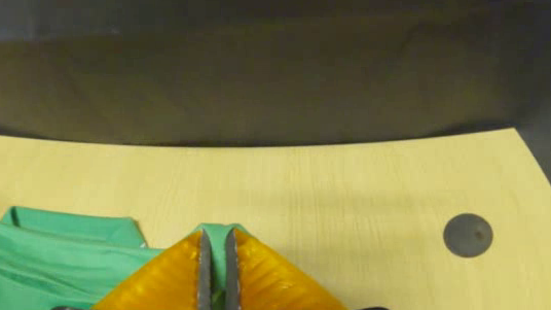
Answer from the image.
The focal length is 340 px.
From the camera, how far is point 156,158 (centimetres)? 34.3
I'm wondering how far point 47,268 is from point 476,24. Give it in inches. 16.9
